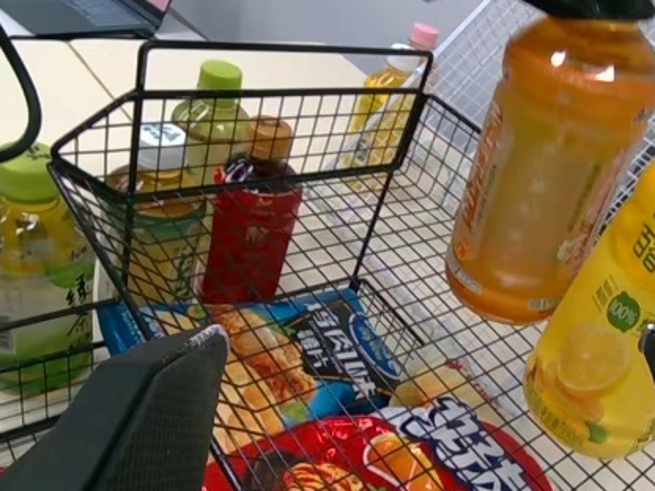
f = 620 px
The estimated depth of the surface at (369, 156) from the camera is 554 mm.
The estimated depth of the surface at (455, 46) from the camera is 529 mm.
The estimated depth of the surface at (534, 479) from the camera is 296 mm.
The estimated depth of the surface at (293, 342) from the camera is 341 mm.
The estimated depth of the surface at (263, 238) from the camera is 411 mm.
The estimated depth of the surface at (597, 121) from the camera is 211 mm.
The depth of the surface at (145, 243) is 355 mm.
